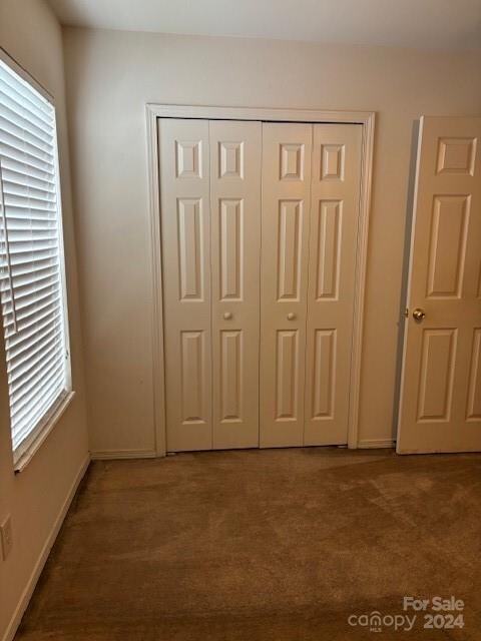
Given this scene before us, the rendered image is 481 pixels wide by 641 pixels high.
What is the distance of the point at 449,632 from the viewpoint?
1.50m

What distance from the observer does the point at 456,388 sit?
268cm

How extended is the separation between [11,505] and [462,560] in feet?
5.89

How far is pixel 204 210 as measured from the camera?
2.46 m

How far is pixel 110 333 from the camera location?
8.27 feet

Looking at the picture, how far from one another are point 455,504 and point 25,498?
200 cm

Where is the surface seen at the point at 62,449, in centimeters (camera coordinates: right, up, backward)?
(-86, -62, -210)

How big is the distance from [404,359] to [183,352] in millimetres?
1327

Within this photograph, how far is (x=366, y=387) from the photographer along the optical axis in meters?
2.75

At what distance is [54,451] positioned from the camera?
1976mm

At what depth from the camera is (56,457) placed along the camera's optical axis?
2.00 m

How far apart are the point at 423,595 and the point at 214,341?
158 centimetres

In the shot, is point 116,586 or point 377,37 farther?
point 377,37

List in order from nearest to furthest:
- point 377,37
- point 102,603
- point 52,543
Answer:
point 102,603
point 52,543
point 377,37

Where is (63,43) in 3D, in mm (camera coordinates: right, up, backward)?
(-901, 1412, -2215)

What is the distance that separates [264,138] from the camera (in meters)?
2.42

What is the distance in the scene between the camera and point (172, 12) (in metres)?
2.05

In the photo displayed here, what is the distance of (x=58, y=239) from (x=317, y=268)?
4.69 ft

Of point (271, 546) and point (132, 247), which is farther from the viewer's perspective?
point (132, 247)

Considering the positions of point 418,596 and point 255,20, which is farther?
point 255,20

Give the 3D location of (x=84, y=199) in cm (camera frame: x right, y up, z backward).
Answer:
(-85, 66, -237)

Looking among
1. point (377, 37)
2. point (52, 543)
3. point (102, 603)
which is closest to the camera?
point (102, 603)

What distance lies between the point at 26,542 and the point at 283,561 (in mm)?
1012
